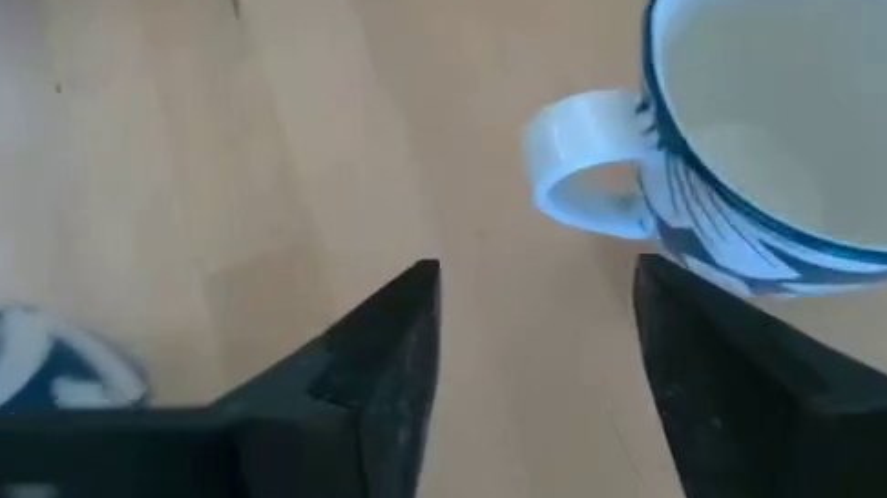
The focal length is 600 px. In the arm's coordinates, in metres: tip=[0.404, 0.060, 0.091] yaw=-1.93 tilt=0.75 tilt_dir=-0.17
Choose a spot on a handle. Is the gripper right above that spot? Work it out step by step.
Handle: pixel (584, 134)
Spot straight below the gripper: (565, 349)
Gap right in the image ≈ 0.011 m
Gap up in the image ≈ 0.032 m
Image right, in the arm's axes = (cos(yaw), sin(yaw)) = (cos(-1.93), sin(-1.93)) = (-0.352, -0.936)
Image up, in the arm's axes = (-sin(yaw), cos(yaw)) = (0.936, -0.352)
Move = gap right · image right + gap up · image up = 0.011 · (-0.352, -0.936) + 0.032 · (0.936, -0.352) = (0.026, -0.022) m
Target = tip + move = (0.404, 0.060) + (0.026, -0.022) = (0.430, 0.038) m
Distance to move = √(0.026² + (-0.022)²) = 0.034 m
Lined up (within 0.02 m)? 0.034 ≥ 0.02, so no
